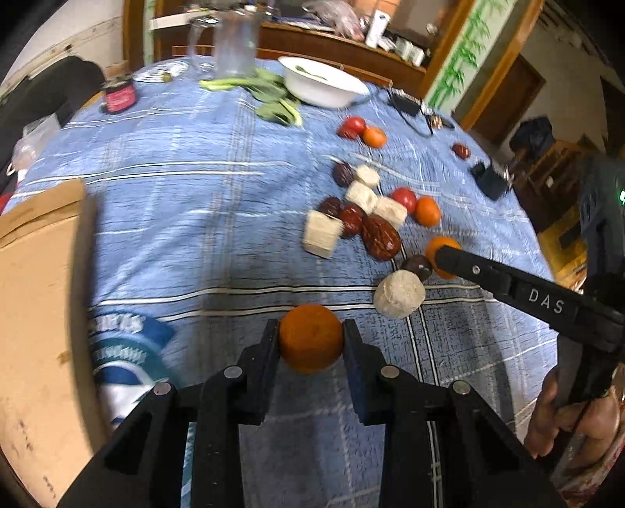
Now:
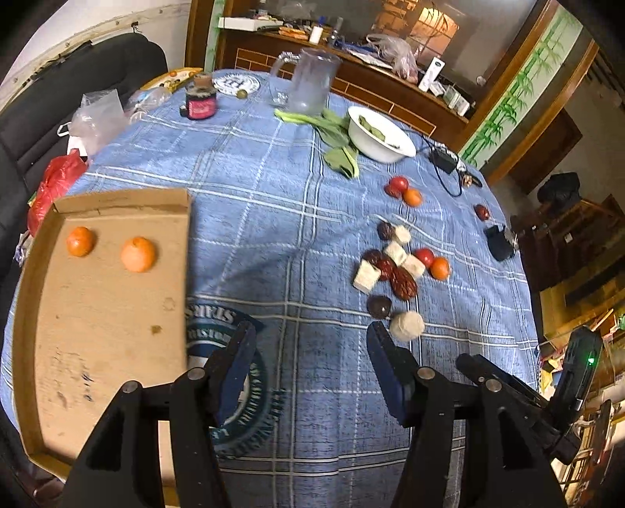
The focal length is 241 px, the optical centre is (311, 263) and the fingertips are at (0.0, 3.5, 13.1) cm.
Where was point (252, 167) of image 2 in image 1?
[165, 138]
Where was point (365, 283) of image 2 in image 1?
[323, 242]
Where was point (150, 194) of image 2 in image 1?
[51, 197]
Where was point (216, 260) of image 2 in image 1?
[119, 252]
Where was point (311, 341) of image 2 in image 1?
[250, 342]
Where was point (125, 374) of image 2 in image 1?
[46, 418]
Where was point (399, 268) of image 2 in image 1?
[369, 216]
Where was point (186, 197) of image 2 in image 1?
[84, 188]
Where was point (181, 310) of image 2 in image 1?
[78, 328]
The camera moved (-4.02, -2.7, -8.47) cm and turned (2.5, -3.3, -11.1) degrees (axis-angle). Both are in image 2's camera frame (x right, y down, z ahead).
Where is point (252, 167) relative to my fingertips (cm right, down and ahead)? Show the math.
Same point in image 1: (165, 138)
Lens distortion: too large to triangulate
Estimated depth ≈ 30.6 cm
Right of the camera ≈ -8.2 cm
Down from the camera ≈ -13.2 cm
From the fingertips = (right, down, depth) - fingertips = (-8.2, -13.2, 30.6) - (0.0, 3.5, 13.1) = (-8.2, -16.7, 17.5) cm
Between the fingers? no
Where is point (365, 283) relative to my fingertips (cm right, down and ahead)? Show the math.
Same point in image 1: (323, 242)
Lens distortion: small
Without the rotation = (323, 242) rotated by (-2.5, 3.3, 11.1) degrees = (340, 256)
Shift in y = 256 - 283 = -27 px
Pixels from centre = 256 - 263 = -7 px
Depth = (focal length × move down - pixels from centre × move ahead) / shift = (241 × (-2.7) - (-7) × (-8.47)) / (-27) = (-650.7 - 59.29) / (-27) = -709.99 / (-27) = 26.3 cm
Right of the camera = (x - centre x) × depth / focal length = (365 - 311) × 26.3 / 241 = 5.9 cm
Down from the camera = (y - centre y) × depth / focal length = (283 - 263) × 26.3 / 241 = 2.2 cm
From the fingertips = (right, down, depth) - fingertips = (5.9, 2.2, 26.3) - (0.0, 3.5, 13.1) = (5.9, -1.3, 13.2) cm
Between the fingers? no
